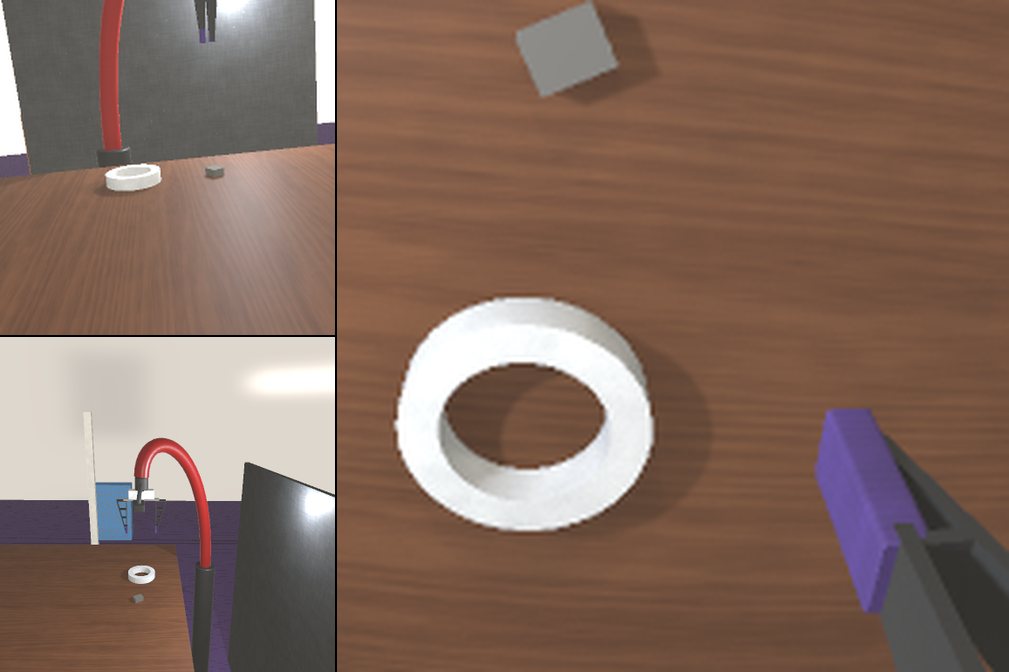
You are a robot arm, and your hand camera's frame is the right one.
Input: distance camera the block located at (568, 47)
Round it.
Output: 35 centimetres
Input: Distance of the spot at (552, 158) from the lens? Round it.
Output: 38 centimetres
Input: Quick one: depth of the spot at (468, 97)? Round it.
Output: 37 centimetres
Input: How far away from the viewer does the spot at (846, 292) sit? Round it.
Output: 43 centimetres
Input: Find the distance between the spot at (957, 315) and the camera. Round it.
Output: 44 centimetres
